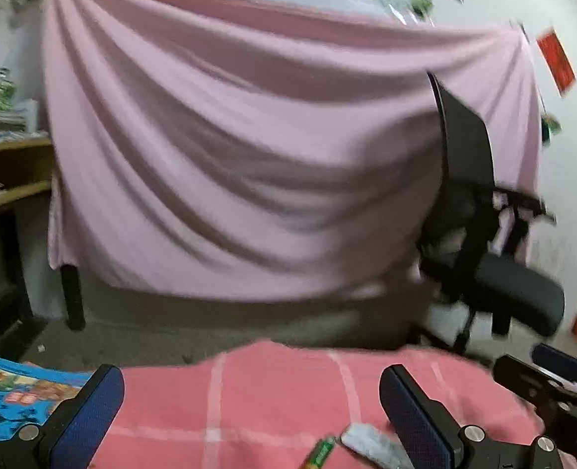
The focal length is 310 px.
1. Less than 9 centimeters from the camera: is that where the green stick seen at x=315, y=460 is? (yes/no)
No.
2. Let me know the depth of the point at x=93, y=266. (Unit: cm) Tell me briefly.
Roughly 79.0 centimeters.
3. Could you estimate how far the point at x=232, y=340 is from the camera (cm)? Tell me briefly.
Close to 104.7 centimeters.
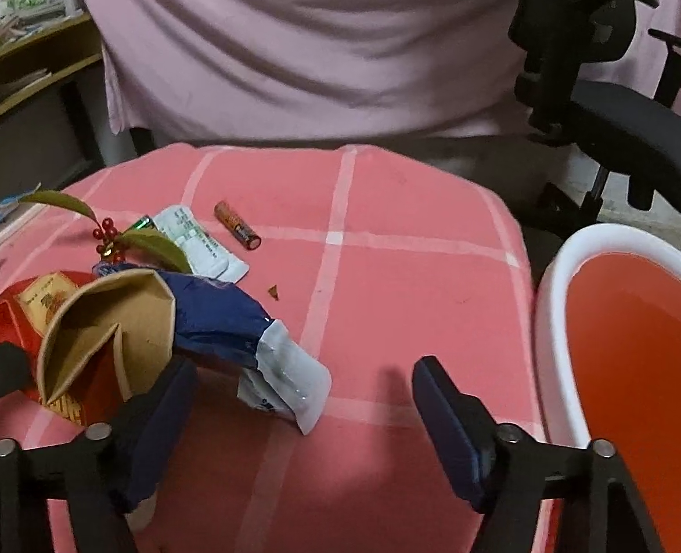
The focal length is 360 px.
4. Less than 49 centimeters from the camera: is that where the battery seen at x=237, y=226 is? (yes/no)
Yes.
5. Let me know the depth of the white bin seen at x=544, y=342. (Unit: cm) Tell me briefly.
Roughly 15.1 centimeters.
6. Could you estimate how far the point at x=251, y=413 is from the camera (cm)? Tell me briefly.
Close to 12.4 centimeters.
